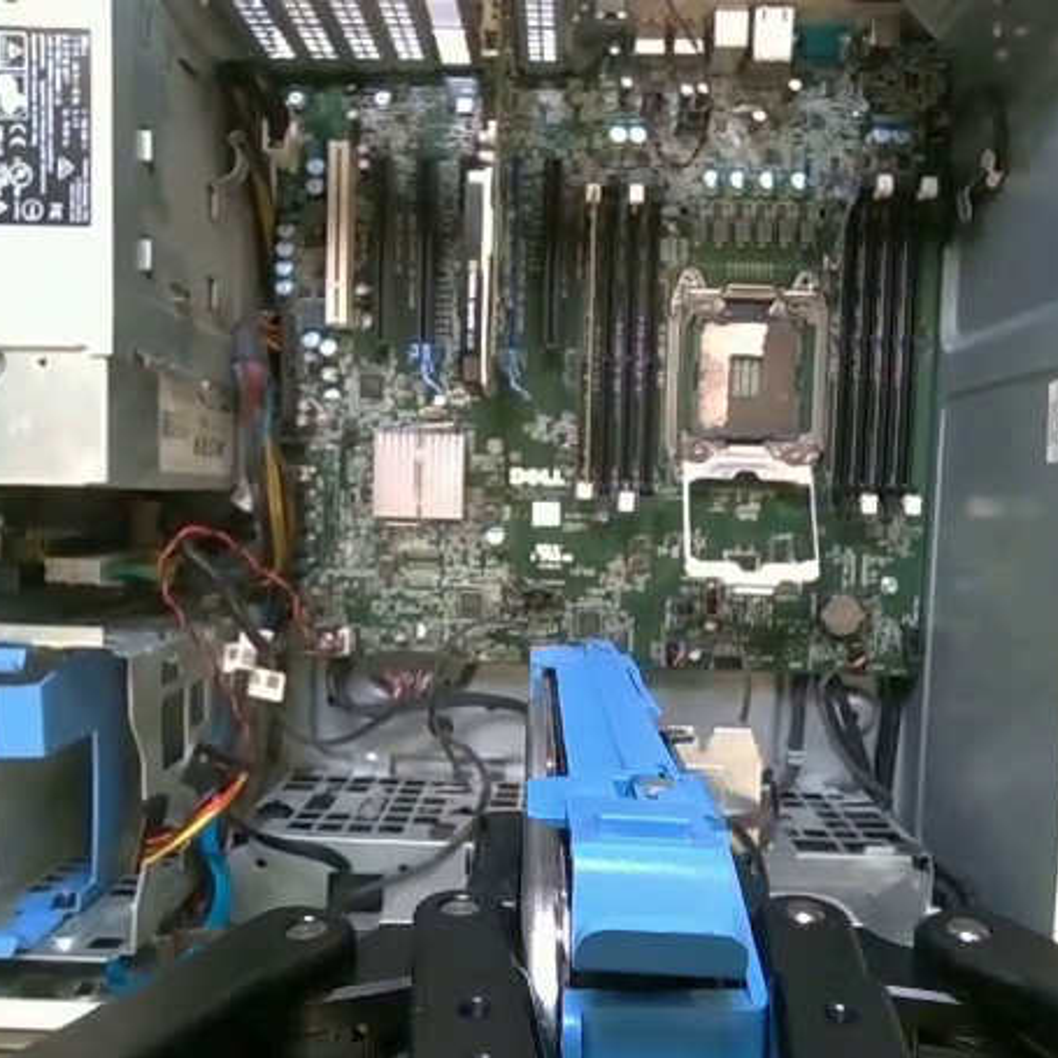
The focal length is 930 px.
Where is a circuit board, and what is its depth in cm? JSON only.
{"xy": [519, 405], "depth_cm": 44.9}
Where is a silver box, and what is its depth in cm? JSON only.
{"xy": [75, 308], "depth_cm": 30.7}
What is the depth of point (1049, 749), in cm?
32.6
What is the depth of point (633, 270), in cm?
44.1
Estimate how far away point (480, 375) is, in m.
0.382
